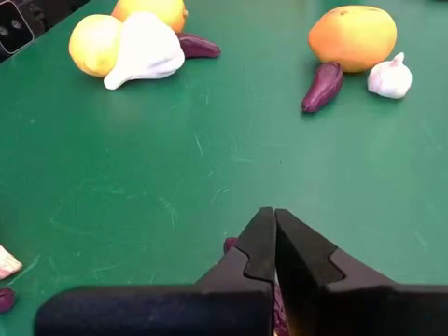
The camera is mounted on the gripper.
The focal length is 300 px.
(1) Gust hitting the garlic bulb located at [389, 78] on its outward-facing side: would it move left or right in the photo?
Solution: left
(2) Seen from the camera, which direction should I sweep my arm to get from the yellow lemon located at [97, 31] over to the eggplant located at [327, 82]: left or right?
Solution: right
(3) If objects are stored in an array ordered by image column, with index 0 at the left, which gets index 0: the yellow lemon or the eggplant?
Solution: the yellow lemon
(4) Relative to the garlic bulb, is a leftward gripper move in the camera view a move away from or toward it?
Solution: away from
